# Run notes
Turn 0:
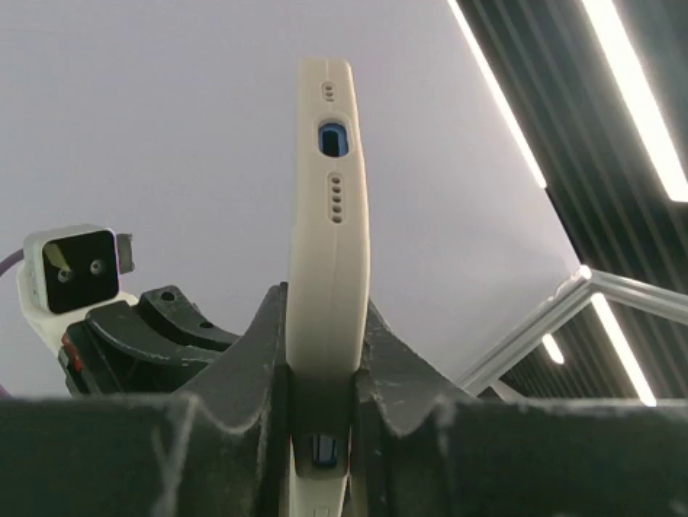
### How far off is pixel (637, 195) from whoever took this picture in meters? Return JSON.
{"value_m": 2.488}

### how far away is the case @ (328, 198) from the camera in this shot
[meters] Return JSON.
{"value_m": 0.094}

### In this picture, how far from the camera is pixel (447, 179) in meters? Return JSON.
{"value_m": 0.907}

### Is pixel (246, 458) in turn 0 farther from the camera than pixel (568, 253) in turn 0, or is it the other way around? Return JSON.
{"value": "pixel (568, 253) in turn 0"}

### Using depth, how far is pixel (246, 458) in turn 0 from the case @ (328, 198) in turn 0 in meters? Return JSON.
{"value_m": 0.050}

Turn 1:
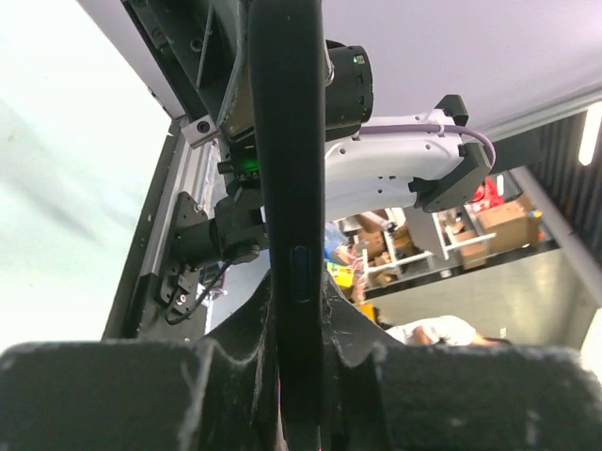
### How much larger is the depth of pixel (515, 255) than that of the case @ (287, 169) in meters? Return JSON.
{"value_m": 3.914}

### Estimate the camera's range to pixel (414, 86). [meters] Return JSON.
{"value_m": 0.710}

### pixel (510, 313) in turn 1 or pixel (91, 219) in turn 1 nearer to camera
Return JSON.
{"value": "pixel (91, 219) in turn 1"}

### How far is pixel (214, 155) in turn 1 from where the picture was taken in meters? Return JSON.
{"value_m": 0.746}

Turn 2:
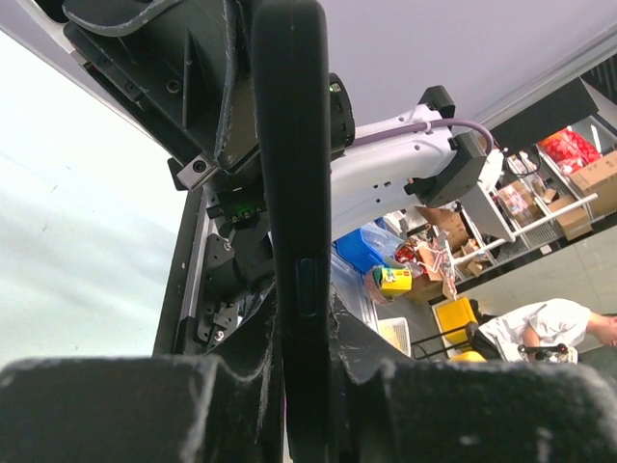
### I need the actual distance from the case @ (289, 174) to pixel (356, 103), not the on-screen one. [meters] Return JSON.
{"value_m": 0.715}

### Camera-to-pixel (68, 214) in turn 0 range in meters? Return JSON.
{"value_m": 0.737}

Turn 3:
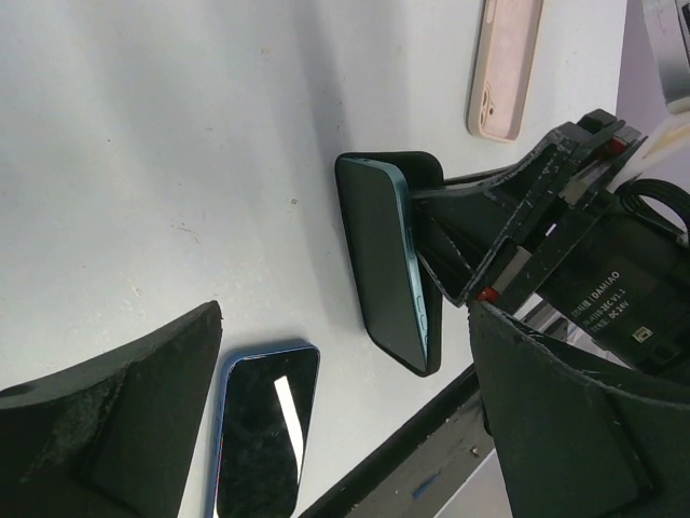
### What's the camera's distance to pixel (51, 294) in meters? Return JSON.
{"value_m": 0.192}

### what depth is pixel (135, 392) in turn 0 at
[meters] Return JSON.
{"value_m": 0.271}

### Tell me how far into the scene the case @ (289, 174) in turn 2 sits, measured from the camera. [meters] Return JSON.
{"value_m": 0.072}

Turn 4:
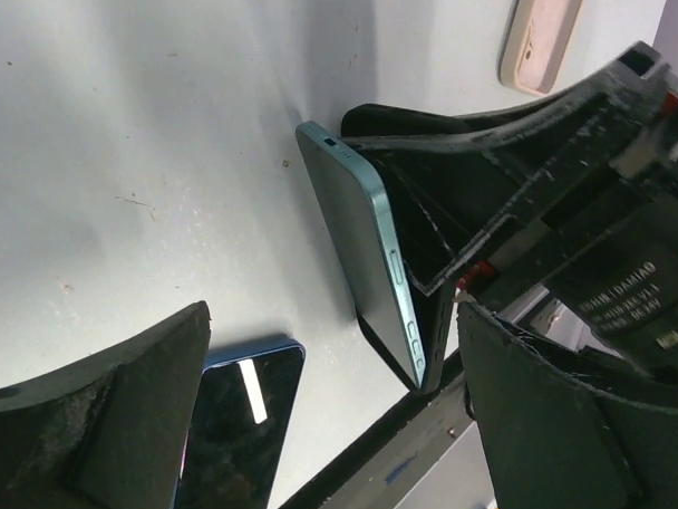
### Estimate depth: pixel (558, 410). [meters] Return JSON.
{"value_m": 0.080}

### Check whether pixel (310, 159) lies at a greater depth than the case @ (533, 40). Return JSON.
{"value": false}

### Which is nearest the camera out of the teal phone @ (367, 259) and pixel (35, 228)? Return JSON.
{"value": "pixel (35, 228)"}

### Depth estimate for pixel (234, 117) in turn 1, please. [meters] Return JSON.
{"value_m": 0.162}

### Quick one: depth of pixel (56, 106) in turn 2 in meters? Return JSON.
{"value_m": 0.519}

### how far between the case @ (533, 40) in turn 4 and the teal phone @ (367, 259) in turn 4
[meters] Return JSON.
{"value_m": 0.227}

